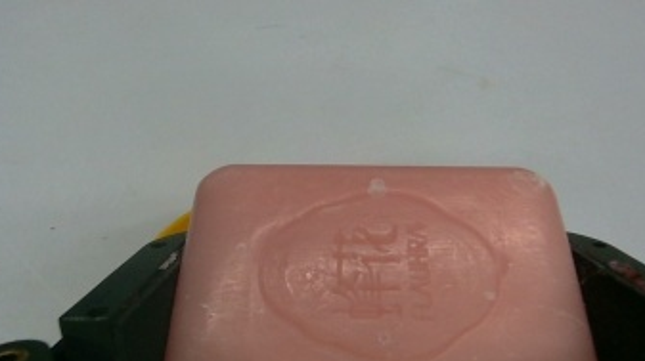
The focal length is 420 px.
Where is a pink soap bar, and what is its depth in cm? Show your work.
Position in the image: (379, 310)
Endpoints: (177, 300), (580, 300)
Span in pixels = 580 − 177 = 403 px
Real span ≈ 7.4 cm
Distance from the camera = focal length × real span / span in pixels = 420 × 7.4 / 403 = 7.7 cm
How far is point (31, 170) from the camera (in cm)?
19.8
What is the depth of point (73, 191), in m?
0.194
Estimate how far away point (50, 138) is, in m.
0.206
